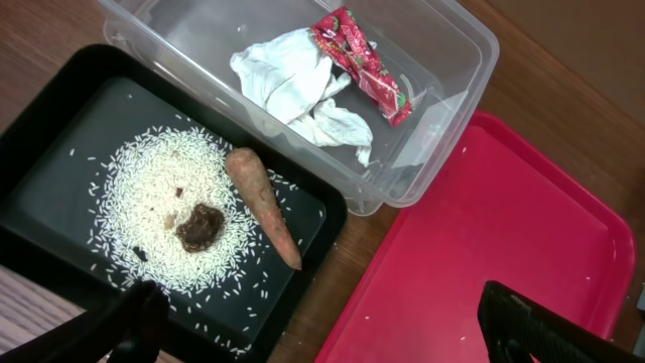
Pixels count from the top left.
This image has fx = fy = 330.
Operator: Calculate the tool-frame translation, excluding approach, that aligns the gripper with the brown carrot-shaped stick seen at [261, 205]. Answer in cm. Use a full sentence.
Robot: The sideways and vertical offset from the gripper's axis to the brown carrot-shaped stick seen at [261, 205] is 5.6 centimeters to the left and 7.7 centimeters down.
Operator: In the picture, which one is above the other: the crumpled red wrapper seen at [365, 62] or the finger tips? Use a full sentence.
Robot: The crumpled red wrapper seen at [365, 62] appears above the finger tips in the picture.
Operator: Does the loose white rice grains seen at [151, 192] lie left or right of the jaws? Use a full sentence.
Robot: With respect to the fingers, the loose white rice grains seen at [151, 192] is located on the left.
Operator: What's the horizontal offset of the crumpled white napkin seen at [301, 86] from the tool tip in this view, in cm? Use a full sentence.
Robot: The side-to-side move that centers the gripper on the crumpled white napkin seen at [301, 86] is 2.1 centimeters to the left.
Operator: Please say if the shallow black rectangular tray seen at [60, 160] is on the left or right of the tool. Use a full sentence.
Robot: To grasp the shallow black rectangular tray seen at [60, 160], the jaws have to slide left.
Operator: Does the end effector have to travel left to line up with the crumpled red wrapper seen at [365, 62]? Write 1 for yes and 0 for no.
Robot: 0
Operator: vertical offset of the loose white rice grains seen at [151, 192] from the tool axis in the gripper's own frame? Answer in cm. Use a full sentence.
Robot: The up/down offset of the loose white rice grains seen at [151, 192] from the tool axis, in the gripper's own frame, is 6.7 centimeters down.
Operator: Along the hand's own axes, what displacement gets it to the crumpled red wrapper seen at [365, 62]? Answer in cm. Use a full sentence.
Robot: The fingertips will meet the crumpled red wrapper seen at [365, 62] after a gripper-frame move of 4.4 centimeters to the right, 3.5 centimeters up and 28.9 centimeters forward.
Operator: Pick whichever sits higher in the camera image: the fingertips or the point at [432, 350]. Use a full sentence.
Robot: The fingertips are higher in the camera image.
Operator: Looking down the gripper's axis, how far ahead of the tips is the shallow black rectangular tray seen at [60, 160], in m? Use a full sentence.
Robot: Only counting the approach direction, the shallow black rectangular tray seen at [60, 160] is forward of the fingertip plane by 0.194 meters.
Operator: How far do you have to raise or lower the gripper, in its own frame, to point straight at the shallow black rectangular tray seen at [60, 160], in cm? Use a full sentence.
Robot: In the gripper's frame, the vertical correction needed to align with the shallow black rectangular tray seen at [60, 160] is 3.6 centimeters down.
